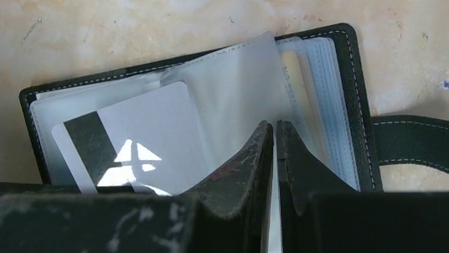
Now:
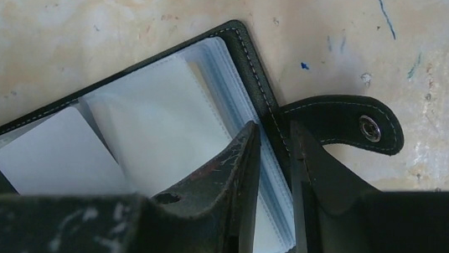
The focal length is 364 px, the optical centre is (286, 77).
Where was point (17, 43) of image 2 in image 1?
[143, 24]
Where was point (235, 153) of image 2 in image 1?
on the gripper
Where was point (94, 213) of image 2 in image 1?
on the gripper
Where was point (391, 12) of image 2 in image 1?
out of view
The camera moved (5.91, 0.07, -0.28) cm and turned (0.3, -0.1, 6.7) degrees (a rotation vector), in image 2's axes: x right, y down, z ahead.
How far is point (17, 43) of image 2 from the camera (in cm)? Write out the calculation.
In image 1: (143, 24)
Lens distortion: small
With the camera's turn undone = (143, 24) rotated by (-0.3, 0.1, -6.7) degrees = (139, 43)
Parallax in x = 139 - 17 = 122 px
Pixels from centre = 139 - 286 = -147 px
Depth = (focal length × move right - pixels from centre × move ahead) / parallax = (364 × 5.91 - (-147) × (-0.28)) / 122 = (2151.24 - 41.16) / 122 = 2110.08 / 122 = 17.3 cm
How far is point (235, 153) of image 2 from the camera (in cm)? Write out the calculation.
In image 1: it moves with the camera, so can't triangulate
Depth ≈ 10.6 cm
